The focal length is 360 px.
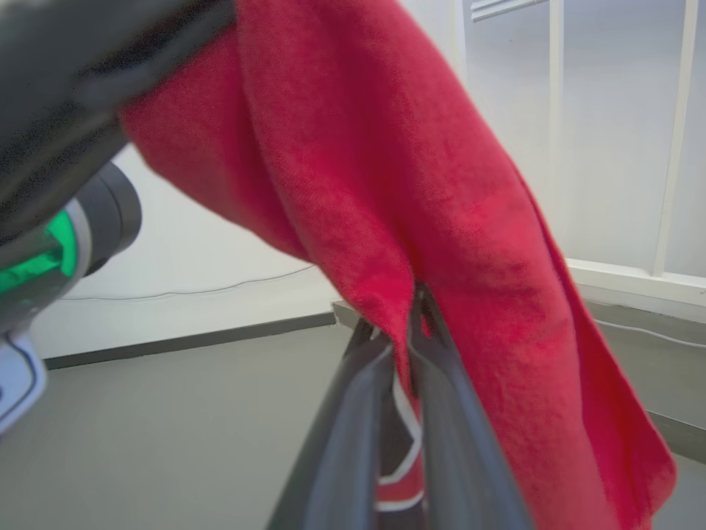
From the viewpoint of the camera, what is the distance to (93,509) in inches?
28.18

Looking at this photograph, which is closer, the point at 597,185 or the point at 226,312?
the point at 597,185

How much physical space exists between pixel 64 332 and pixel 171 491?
2.296ft

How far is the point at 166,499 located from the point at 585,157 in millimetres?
1151

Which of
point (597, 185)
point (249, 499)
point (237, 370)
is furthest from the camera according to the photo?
point (237, 370)

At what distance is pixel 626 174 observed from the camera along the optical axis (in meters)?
0.76

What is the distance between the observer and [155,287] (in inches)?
42.10

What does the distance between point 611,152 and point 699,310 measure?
0.40 m

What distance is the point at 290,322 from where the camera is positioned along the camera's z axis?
115.4 cm

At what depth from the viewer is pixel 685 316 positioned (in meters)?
0.73

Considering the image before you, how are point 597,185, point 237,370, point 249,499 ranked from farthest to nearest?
1. point 237,370
2. point 597,185
3. point 249,499

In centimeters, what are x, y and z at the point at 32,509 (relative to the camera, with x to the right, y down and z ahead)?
(-64.5, 49.0, 74.1)

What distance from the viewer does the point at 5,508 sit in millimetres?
753

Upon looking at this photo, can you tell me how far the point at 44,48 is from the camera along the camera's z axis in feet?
0.18

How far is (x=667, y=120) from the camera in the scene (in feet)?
2.18

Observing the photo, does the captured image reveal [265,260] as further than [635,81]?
Yes

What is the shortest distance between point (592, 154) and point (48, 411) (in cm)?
157.7

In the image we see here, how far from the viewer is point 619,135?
0.74m

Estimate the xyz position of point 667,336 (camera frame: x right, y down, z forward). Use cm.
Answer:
(66.4, 15.1, 69.1)

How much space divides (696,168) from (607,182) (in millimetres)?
169

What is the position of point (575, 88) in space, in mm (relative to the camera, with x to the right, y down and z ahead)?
(504, -401, 765)

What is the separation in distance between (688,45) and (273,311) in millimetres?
1091
